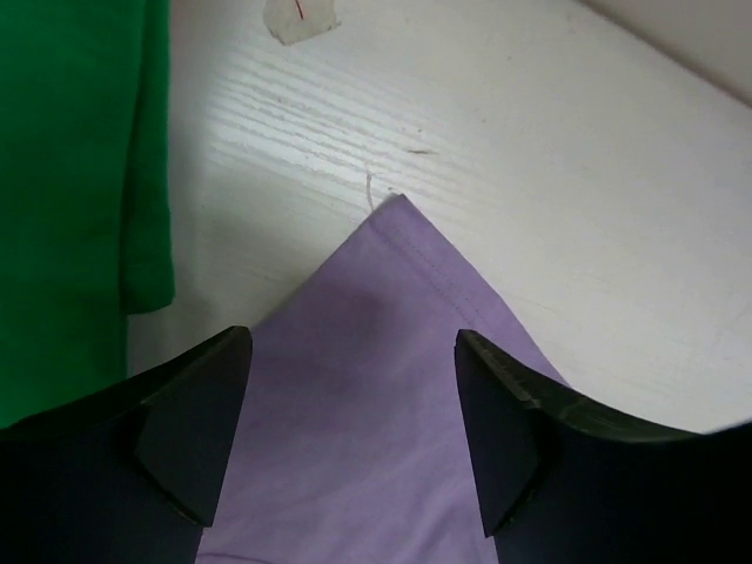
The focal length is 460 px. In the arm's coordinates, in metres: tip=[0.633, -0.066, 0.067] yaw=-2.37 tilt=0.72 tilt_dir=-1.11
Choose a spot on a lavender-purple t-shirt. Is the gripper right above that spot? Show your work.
Lavender-purple t-shirt: pixel (388, 283)
Spot straight below the gripper: (325, 301)
Offset right in the picture ~ 0.028 m
Offset up in the picture ~ 0.006 m
Picture right, in the arm's axes = (cos(yaw), sin(yaw)) = (cos(-2.37), sin(-2.37)) = (-0.717, -0.697)
Picture up, in the arm's axes = (-sin(yaw), cos(yaw)) = (0.697, -0.717)
Move = offset right * picture right + offset up * picture up = 0.028 * (-0.717, -0.697) + 0.006 * (0.697, -0.717) = (-0.016, -0.024) m
New position = tip + move = (0.633, -0.066) + (-0.016, -0.024) = (0.617, -0.090) m
Length of the move = sqrt((-0.016)**2 + (-0.024)**2) = 0.029 m
Lined up (within 0.02 m)? 0.029 >= 0.02, so no
